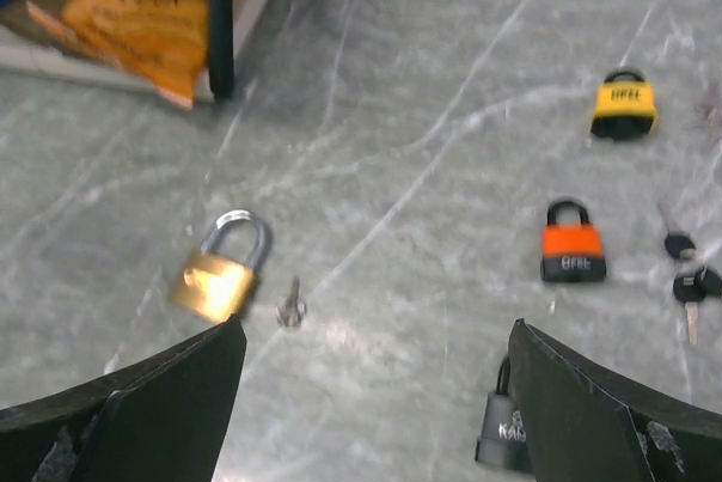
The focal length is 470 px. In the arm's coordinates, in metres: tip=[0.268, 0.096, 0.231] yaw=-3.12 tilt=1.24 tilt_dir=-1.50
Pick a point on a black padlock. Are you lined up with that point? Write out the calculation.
Black padlock: pixel (500, 447)
Spot straight below the gripper: (437, 402)
Offset right in the picture ~ 0.043 m
Offset up in the picture ~ -0.032 m
Picture right, in the arm's axes = (cos(yaw), sin(yaw)) = (cos(-3.12), sin(-3.12)) = (-1.000, -0.022)
Picture up, in the arm's axes = (-sin(yaw), cos(yaw)) = (0.022, -1.000)
Move = offset right * picture right + offset up * picture up = 0.043 * (-1.000, -0.022) + (-0.032) * (0.022, -1.000) = (-0.044, 0.031) m
Target = tip + move = (0.268, 0.096) + (-0.044, 0.031) = (0.224, 0.127) m
Length of the move = sqrt((-0.044)**2 + 0.031**2) = 0.054 m
Lined up (within 0.02 m)? 0.054 >= 0.02, so no
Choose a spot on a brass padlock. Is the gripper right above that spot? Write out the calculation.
Brass padlock: pixel (213, 284)
Spot straight below the gripper: (437, 402)
Offset right in the picture ~ -0.183 m
Offset up in the picture ~ 0.098 m
Picture right, in the arm's axes = (cos(yaw), sin(yaw)) = (cos(-3.12), sin(-3.12)) = (-1.000, -0.022)
Picture up, in the arm's axes = (-sin(yaw), cos(yaw)) = (0.022, -1.000)
Move = offset right * picture right + offset up * picture up = -0.183 * (-1.000, -0.022) + 0.098 * (0.022, -1.000) = (0.185, -0.094) m
Target = tip + move = (0.268, 0.096) + (0.185, -0.094) = (0.453, 0.002) m
Length of the move = sqrt(0.185**2 + (-0.094)**2) = 0.208 m
Lined up (within 0.02 m)? 0.208 >= 0.02, so no
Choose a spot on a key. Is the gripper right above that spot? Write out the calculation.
Key: pixel (708, 278)
Spot straight below the gripper: (437, 402)
Offset right in the picture ~ 0.206 m
Offset up in the picture ~ 0.086 m
Picture right, in the arm's axes = (cos(yaw), sin(yaw)) = (cos(-3.12), sin(-3.12)) = (-1.000, -0.022)
Picture up, in the arm's axes = (-sin(yaw), cos(yaw)) = (0.022, -1.000)
Move = offset right * picture right + offset up * picture up = 0.206 * (-1.000, -0.022) + 0.086 * (0.022, -1.000) = (-0.204, -0.091) m
Target = tip + move = (0.268, 0.096) + (-0.204, -0.091) = (0.064, 0.005) m
Length of the move = sqrt((-0.204)**2 + (-0.091)**2) = 0.223 m
Lined up (within 0.02 m)? 0.223 >= 0.02, so no
